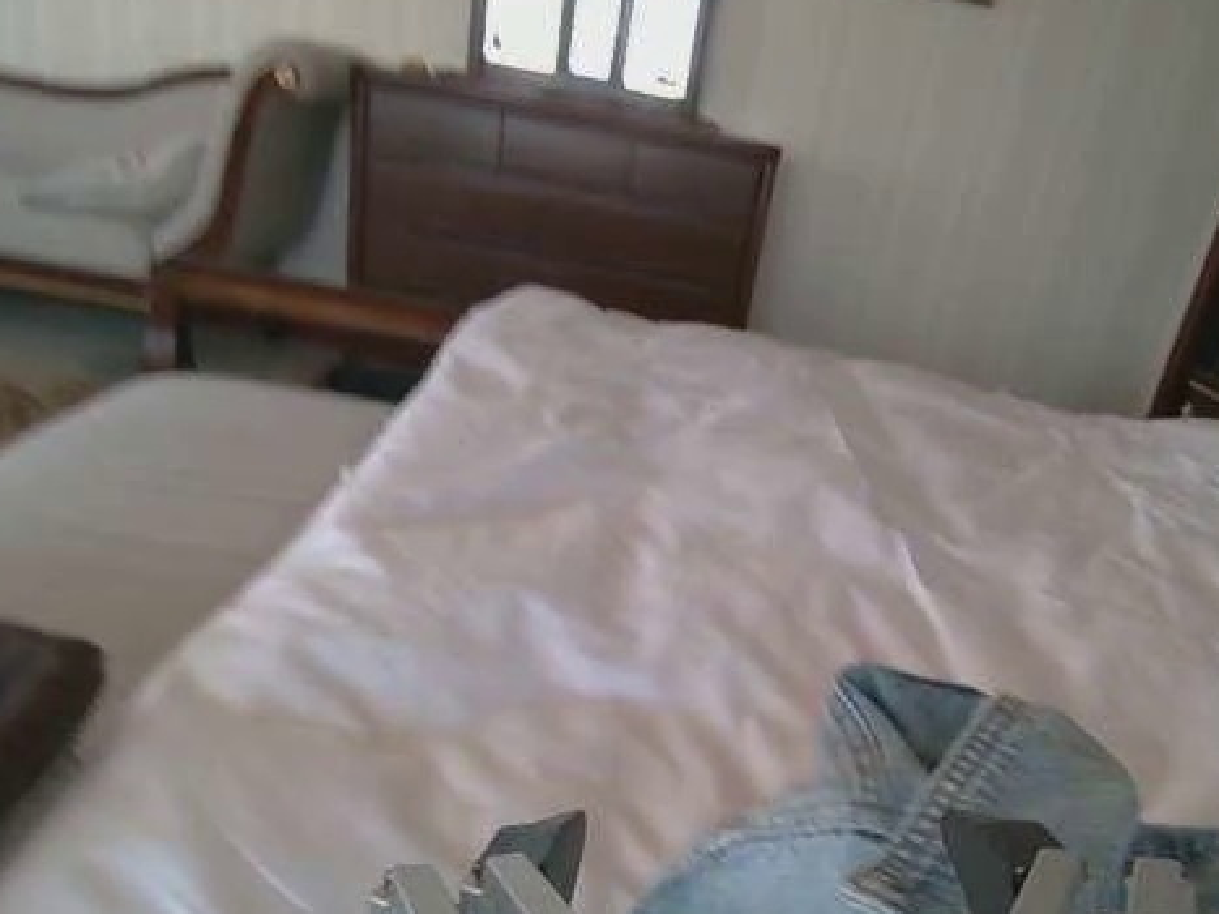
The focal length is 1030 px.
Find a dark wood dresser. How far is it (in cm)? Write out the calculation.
Position in the image: (486, 186)
Endpoints: (353, 172), (760, 251)
Size in pixels = √((760 - 353)² + (251 - 172)²) = 415 px
Real size ≈ 113.7 cm
Depth = focal length × real size / size in pixels = 1030 × 113.7 / 415 = 282.2 cm
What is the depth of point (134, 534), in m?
1.00
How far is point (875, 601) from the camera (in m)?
0.75
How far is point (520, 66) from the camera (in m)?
3.09
